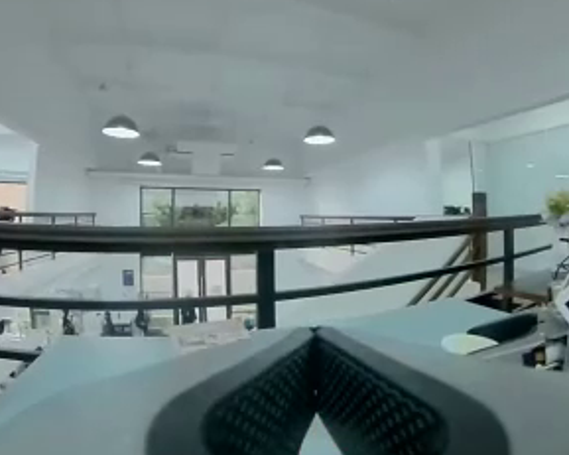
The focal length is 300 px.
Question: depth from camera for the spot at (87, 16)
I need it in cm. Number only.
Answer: 295.5

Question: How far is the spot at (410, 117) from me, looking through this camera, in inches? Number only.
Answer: 166.9

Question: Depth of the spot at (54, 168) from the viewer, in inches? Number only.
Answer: 199.7

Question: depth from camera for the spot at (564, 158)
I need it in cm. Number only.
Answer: 314.9

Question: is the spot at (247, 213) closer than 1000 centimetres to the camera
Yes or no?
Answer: yes

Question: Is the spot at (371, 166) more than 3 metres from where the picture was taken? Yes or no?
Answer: yes

